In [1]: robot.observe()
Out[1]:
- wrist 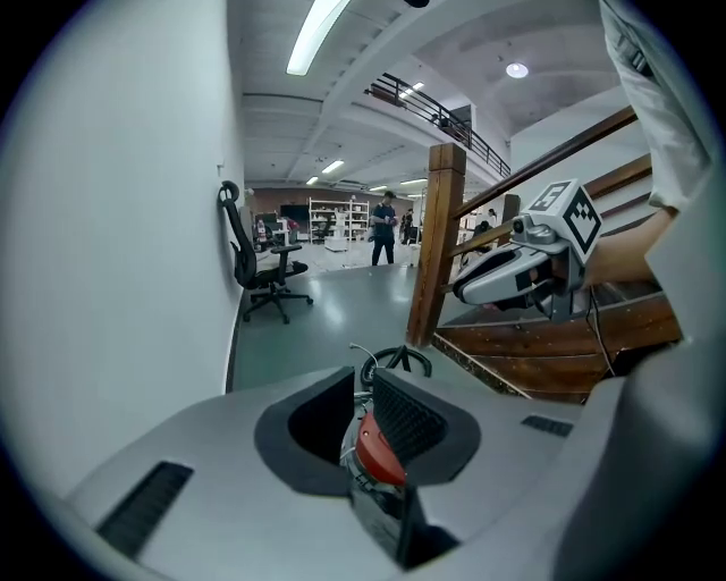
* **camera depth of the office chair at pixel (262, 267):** 1.21 m
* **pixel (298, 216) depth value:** 5.23 m
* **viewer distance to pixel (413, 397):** 0.07 m
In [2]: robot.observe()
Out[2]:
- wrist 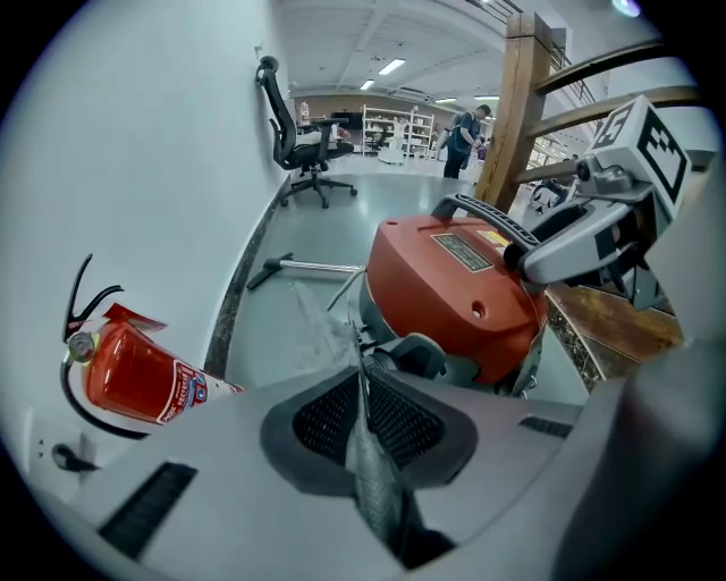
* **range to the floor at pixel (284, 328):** 0.56 m
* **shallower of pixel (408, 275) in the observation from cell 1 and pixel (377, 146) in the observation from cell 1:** Pixel (408, 275) in the observation from cell 1
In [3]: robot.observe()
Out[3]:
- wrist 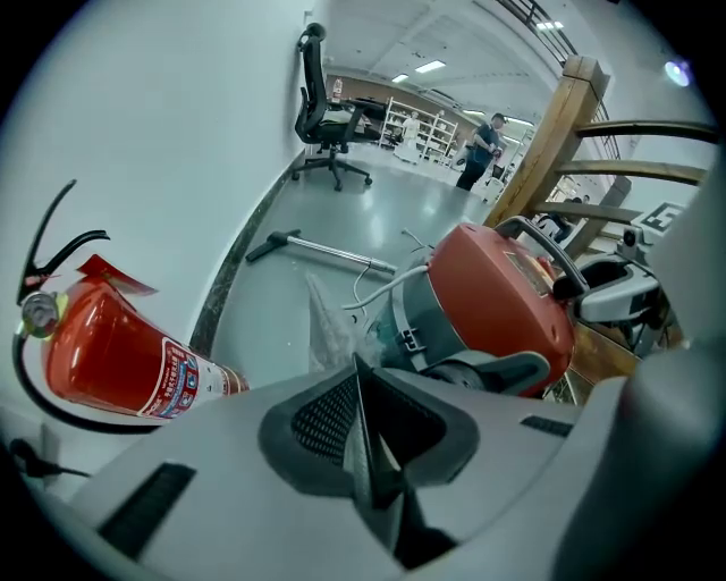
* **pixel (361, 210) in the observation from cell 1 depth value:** 5.36 m
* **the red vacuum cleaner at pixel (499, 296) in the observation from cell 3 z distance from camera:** 0.11 m
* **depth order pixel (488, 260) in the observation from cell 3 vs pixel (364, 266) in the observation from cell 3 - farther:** Pixel (364, 266) in the observation from cell 3
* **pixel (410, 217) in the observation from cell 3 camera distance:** 1.18 m
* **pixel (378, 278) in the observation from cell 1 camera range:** 2.61 m
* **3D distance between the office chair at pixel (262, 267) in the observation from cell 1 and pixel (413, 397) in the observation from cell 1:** 1.42 m
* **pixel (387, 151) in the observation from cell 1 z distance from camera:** 3.60 m
